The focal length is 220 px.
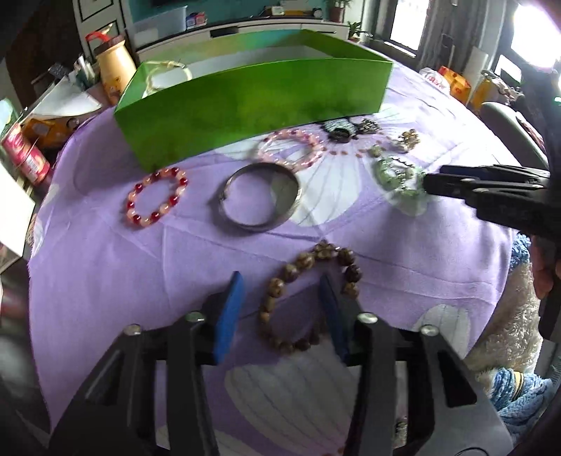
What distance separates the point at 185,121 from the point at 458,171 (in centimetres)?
24.8

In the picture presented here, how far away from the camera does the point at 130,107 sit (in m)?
0.11

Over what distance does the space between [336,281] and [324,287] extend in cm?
1.8

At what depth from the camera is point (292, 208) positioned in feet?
0.49

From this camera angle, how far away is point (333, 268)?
13.1 centimetres

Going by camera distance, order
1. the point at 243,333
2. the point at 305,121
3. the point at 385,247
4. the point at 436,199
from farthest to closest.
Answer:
the point at 305,121 → the point at 436,199 → the point at 385,247 → the point at 243,333

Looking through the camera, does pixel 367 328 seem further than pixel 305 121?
No

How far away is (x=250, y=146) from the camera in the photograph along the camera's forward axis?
7.38 inches

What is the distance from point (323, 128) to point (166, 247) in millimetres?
183

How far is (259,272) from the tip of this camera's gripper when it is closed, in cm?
1.3

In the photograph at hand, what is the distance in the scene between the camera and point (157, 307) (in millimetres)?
116

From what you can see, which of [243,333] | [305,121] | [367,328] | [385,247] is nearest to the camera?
[367,328]

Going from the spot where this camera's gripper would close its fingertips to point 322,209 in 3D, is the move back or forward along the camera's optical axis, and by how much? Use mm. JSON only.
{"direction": "forward", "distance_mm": 24}

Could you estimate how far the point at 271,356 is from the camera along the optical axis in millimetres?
105

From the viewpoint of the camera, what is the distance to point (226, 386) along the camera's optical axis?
0.09m

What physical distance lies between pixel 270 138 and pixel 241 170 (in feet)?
0.16

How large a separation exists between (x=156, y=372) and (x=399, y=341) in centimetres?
13.6

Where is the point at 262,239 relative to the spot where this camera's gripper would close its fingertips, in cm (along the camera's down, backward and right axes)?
(-2.3, -1.2, -1.1)

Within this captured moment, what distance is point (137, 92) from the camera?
6.73 inches

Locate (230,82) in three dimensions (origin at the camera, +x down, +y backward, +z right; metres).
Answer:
(-0.107, -0.137, -0.038)

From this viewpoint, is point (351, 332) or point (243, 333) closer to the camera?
point (351, 332)

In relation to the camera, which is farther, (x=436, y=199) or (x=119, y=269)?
(x=436, y=199)

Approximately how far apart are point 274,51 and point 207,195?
0.30m

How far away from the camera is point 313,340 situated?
0.10 m

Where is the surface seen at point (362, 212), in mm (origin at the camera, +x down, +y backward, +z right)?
(-8, -153, 61)

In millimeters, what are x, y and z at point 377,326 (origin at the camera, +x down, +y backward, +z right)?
(40, -70, 37)

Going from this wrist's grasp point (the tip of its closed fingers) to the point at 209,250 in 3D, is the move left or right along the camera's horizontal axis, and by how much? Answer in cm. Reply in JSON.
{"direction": "left", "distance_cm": 4.7}
